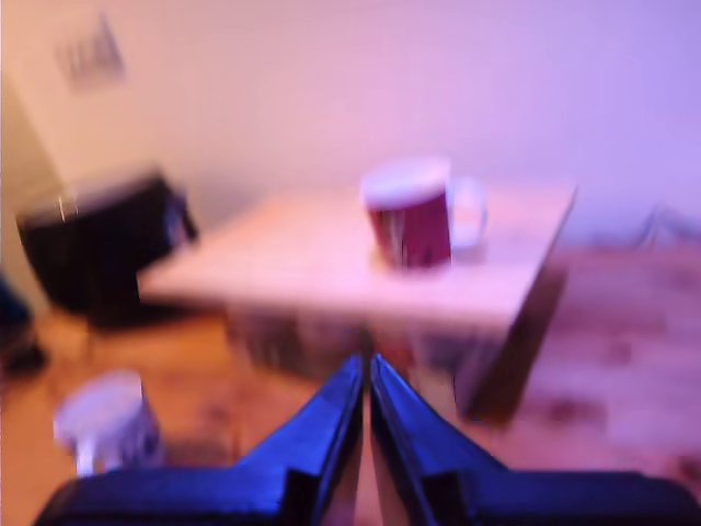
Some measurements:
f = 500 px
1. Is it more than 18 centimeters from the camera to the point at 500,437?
Yep
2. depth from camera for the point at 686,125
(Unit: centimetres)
60.7
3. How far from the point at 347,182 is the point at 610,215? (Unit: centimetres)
39.5
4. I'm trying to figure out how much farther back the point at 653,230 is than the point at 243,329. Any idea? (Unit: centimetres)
9.7
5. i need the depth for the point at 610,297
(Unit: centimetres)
61.0
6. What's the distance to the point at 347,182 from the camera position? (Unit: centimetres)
82.5
